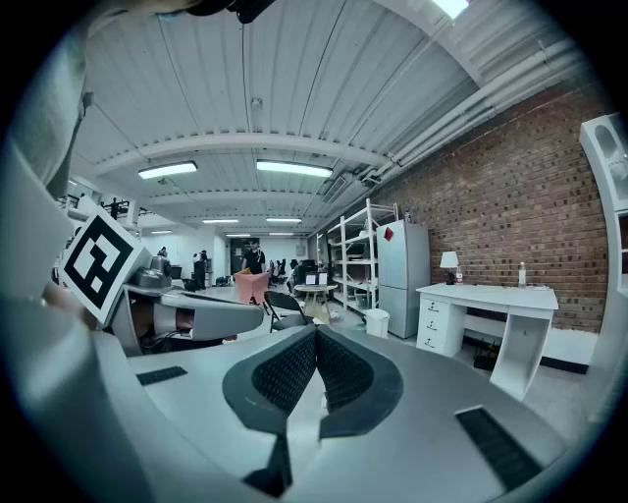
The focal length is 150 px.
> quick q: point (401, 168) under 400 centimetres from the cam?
Yes.
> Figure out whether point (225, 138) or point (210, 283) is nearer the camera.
Point (225, 138).
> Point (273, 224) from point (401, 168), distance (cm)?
427 centimetres.
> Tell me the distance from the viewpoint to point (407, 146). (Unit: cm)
155 centimetres.
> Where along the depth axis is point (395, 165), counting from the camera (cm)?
198 centimetres.
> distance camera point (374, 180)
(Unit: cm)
248 centimetres.
